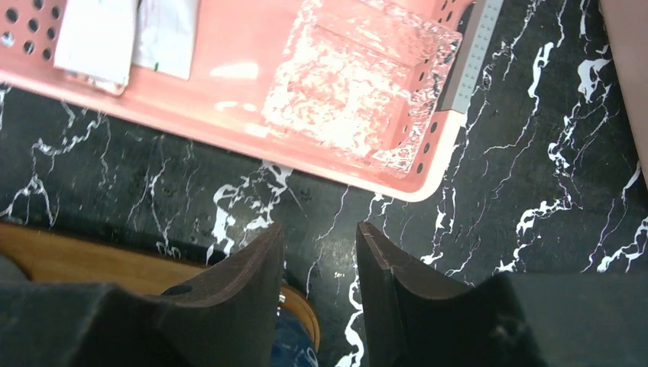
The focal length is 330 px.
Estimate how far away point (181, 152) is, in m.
0.28
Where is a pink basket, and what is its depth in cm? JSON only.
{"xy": [212, 108], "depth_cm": 27.1}
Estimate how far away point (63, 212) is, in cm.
26.9
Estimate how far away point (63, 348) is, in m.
0.03
